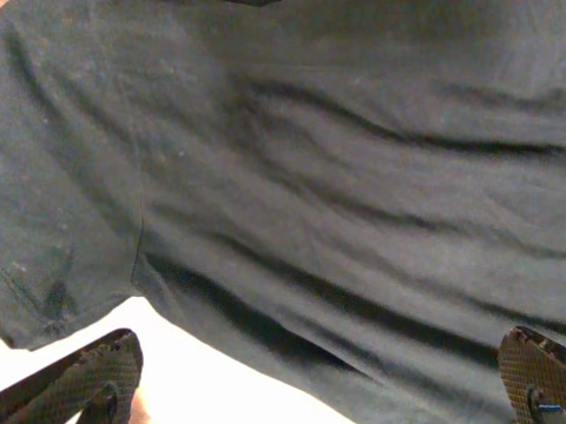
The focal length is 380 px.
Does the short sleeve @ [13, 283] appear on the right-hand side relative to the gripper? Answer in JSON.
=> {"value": false}
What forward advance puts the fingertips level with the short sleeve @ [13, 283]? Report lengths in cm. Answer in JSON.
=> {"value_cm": 10.4}
